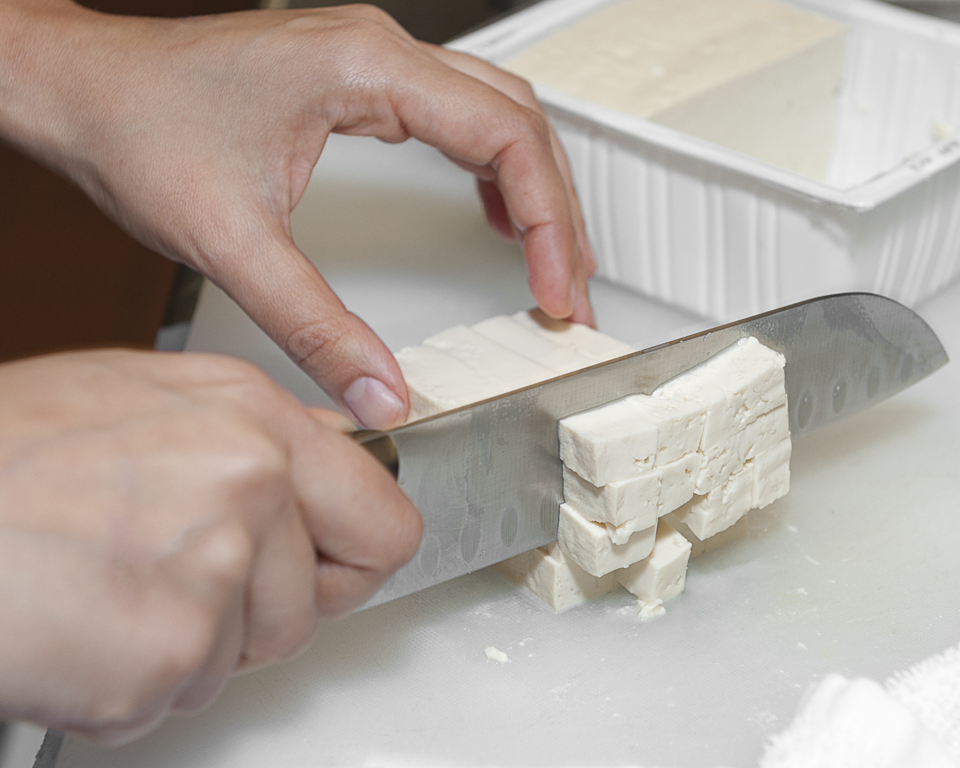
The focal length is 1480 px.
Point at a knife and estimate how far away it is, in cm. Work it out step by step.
Pixel: (518, 442)
Edge pixels: (365, 605), (917, 317)
Apparent size = √((917 − 365)² + (605 − 317)²) = 623 px
Real size ≈ 17.5 cm
Distance from the camera = focal length × real size ÷ apparent size = 1480 × 17.5 ÷ 623 = 41.6 cm
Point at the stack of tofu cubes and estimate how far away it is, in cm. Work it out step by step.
Pixel: (624, 451)
Edge pixels: (396, 356), (762, 506)
Apparent size = √((762 − 396)² + (506 − 356)²) = 396 px
Real size ≈ 11.4 cm
Distance from the camera = focal length × real size ÷ apparent size = 1480 × 11.4 ÷ 396 = 42.6 cm
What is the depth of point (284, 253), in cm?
43.2
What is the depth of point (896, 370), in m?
0.468
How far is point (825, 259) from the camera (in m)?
0.492
